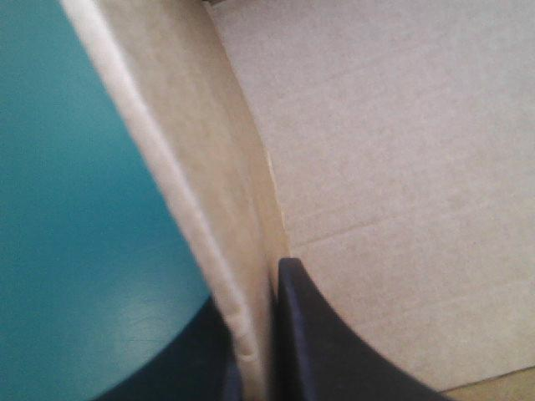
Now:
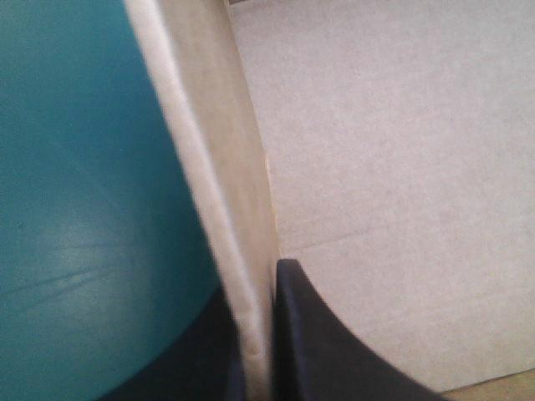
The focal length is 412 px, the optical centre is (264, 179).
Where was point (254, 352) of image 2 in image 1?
moved
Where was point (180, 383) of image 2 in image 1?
on the gripper
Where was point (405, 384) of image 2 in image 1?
on the gripper
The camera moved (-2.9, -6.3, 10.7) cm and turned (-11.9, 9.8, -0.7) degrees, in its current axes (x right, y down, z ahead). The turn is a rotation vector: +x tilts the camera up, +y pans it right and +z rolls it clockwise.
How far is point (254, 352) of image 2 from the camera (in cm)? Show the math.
In image 1: it moved, so can't triangulate
Depth by eye ~ 8.5 cm
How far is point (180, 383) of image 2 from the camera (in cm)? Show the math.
In image 1: it moves with the camera, so can't triangulate
Depth by eye ~ 6.2 cm
